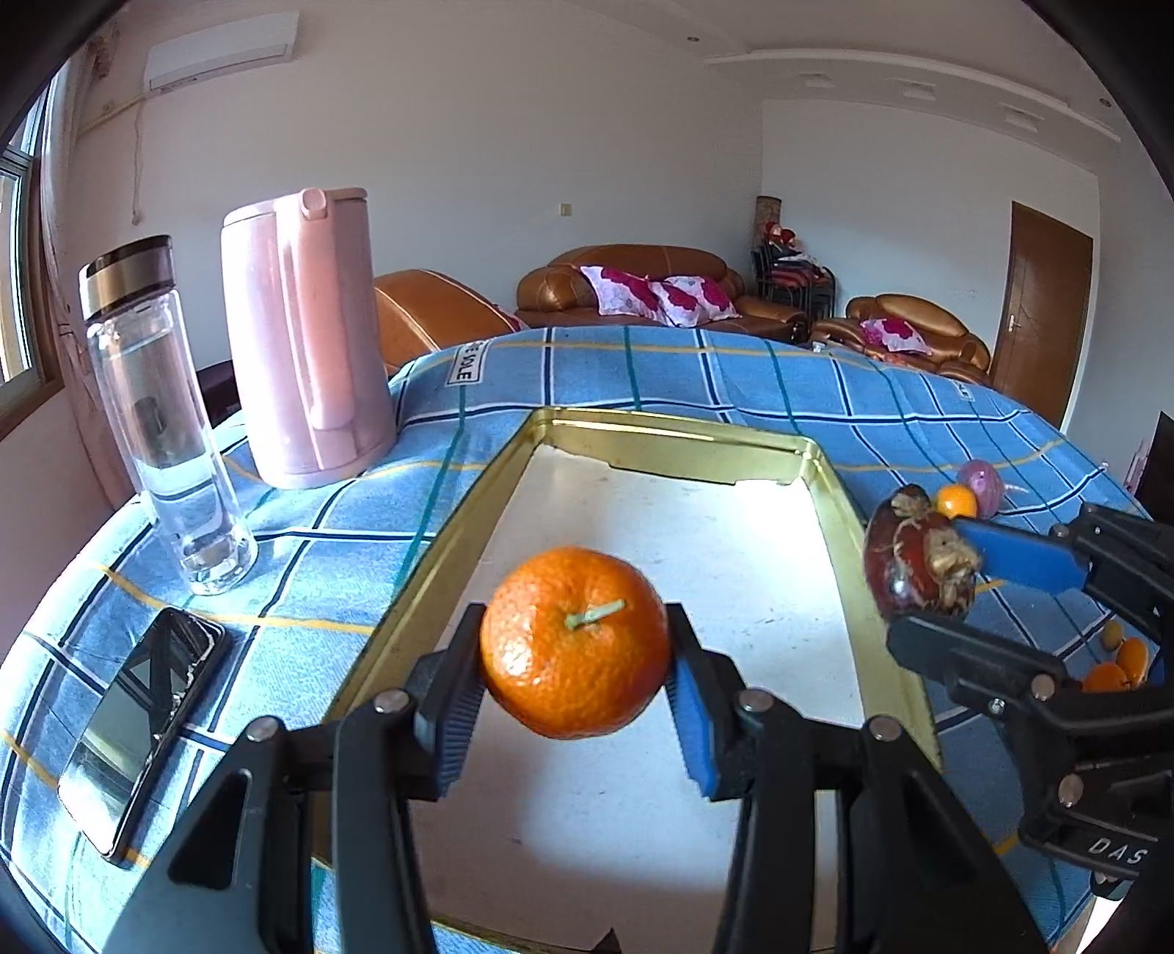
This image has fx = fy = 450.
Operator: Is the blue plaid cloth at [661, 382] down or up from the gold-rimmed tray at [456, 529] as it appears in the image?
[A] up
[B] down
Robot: A
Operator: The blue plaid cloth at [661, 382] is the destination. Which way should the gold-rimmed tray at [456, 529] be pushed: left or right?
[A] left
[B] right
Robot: B
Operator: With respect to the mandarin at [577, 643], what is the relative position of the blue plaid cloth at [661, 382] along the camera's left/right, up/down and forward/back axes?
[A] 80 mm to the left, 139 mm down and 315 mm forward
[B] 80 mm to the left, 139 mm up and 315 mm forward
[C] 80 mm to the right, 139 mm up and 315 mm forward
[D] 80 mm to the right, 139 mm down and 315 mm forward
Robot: C
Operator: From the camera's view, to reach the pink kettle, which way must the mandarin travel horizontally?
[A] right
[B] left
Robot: B
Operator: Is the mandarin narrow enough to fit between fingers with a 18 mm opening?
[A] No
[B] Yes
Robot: A
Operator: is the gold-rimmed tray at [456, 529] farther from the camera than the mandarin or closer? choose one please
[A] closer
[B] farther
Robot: B
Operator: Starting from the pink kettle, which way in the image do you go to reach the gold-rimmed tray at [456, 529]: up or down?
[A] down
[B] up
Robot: A
